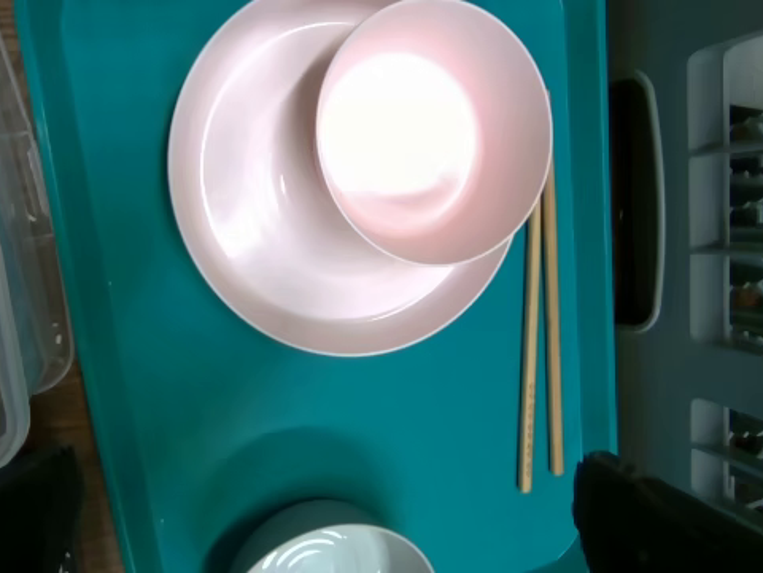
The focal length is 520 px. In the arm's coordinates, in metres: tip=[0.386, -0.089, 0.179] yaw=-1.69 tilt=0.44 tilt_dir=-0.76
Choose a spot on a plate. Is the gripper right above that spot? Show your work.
Plate: pixel (345, 301)
Going straight down, the gripper lands at: (233, 316)
Offset right in the image ≈ 0.060 m
Offset up in the image ≈ 0.007 m
Image right, in the arm's axes = (cos(yaw), sin(yaw)) = (cos(-1.69), sin(-1.69)) = (-0.119, -0.993)
Image up, in the arm's axes = (-sin(yaw), cos(yaw)) = (0.993, -0.119)
Move = offset right * image right + offset up * image up = 0.060 * (-0.119, -0.993) + 0.007 * (0.993, -0.119) = (0.000, -0.060) m
Goal = tip + move = (0.386, -0.089) + (0.000, -0.060) = (0.386, -0.149) m
Length of the move = sqrt(0.000^2 + (-0.060)^2) = 0.060 m
Lined up (within 0.02 m)? 0.060 >= 0.02, so no
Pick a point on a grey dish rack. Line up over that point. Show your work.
Grey dish rack: pixel (722, 167)
Going straight down, the gripper lands at: (233, 316)
Offset right in the image ≈ 0.242 m
Offset up in the image ≈ 0.078 m
Image right, in the arm's axes = (cos(yaw), sin(yaw)) = (cos(-1.69), sin(-1.69)) = (-0.119, -0.993)
Image up, in the arm's axes = (-sin(yaw), cos(yaw)) = (0.993, -0.119)
Move = offset right * image right + offset up * image up = 0.242 * (-0.119, -0.993) + 0.078 * (0.993, -0.119) = (0.049, -0.250) m
Goal = tip + move = (0.386, -0.089) + (0.049, -0.250) = (0.435, -0.339) m
Length of the move = sqrt(0.049^2 + (-0.250)^2) = 0.255 m
Already lined up (within 0.02 m)? 0.255 >= 0.02, so no
